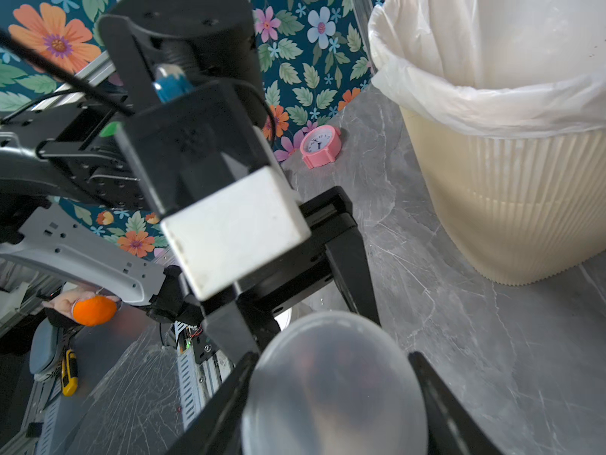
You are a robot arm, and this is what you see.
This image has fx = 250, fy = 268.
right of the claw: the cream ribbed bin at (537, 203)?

yep

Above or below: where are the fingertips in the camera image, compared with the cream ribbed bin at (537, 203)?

below

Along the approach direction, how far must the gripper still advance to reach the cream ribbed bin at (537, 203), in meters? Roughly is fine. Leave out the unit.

0.12

